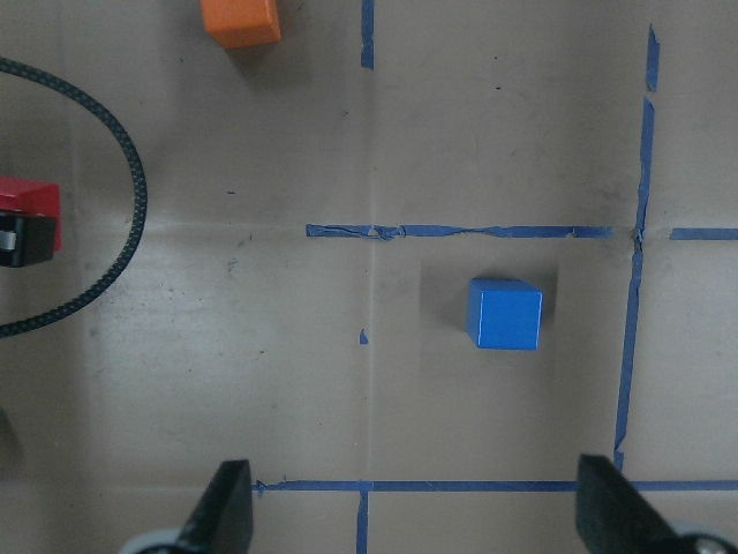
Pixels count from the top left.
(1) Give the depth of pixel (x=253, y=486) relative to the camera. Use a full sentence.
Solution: Pixel (x=253, y=486) is at a depth of 50.3 cm.
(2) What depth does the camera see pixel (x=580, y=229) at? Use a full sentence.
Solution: Pixel (x=580, y=229) is at a depth of 46.3 cm.
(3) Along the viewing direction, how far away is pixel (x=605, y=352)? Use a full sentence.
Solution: The z-distance from the camera to pixel (x=605, y=352) is 48.2 cm.
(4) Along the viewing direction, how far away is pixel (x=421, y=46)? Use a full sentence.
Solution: In camera coordinates, pixel (x=421, y=46) has a depth of 43.8 cm.
